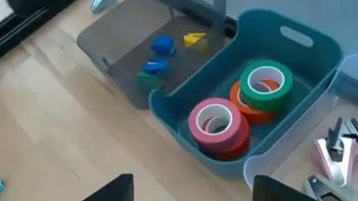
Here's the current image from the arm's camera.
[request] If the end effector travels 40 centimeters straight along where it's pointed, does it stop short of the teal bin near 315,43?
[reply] No.
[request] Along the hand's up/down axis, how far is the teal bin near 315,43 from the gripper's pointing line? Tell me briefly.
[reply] Go 2.6 centimeters up.
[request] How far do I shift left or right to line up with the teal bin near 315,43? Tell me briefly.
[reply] Something like 16.5 centimeters to the right.
